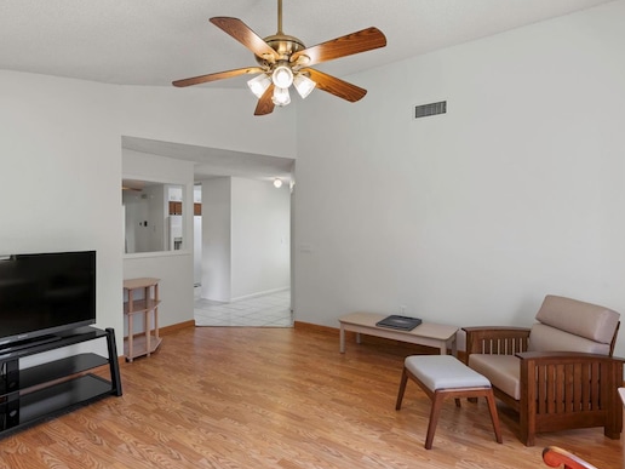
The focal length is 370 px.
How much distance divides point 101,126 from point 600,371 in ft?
14.8

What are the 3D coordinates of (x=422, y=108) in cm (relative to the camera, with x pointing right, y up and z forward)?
(122, 140, 423)

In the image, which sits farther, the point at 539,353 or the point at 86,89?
the point at 86,89

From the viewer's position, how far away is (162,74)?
139 inches

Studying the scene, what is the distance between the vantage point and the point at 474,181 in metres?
3.93

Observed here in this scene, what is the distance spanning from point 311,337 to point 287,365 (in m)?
1.04

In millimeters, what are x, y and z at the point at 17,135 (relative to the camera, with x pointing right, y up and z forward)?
(-2429, 817, 3007)

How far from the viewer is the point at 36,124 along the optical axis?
10.2 feet

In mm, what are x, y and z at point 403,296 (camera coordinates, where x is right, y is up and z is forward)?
(1057, -718, 4388)

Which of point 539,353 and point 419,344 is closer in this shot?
point 539,353

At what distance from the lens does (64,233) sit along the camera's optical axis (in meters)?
3.28

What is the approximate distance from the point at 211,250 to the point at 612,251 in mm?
6096

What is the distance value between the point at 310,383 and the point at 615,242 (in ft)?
9.52

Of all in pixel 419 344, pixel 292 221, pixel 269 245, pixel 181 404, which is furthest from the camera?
pixel 269 245

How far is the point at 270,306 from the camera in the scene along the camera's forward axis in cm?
682

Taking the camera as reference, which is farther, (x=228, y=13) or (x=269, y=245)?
(x=269, y=245)

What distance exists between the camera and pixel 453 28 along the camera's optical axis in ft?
11.3

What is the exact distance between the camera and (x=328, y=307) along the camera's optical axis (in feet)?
16.4

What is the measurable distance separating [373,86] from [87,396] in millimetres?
4279

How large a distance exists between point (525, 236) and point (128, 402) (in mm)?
3832

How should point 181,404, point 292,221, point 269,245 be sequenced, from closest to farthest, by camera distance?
point 181,404 < point 292,221 < point 269,245

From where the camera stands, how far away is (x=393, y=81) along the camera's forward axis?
4388 mm

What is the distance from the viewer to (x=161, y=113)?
397 cm
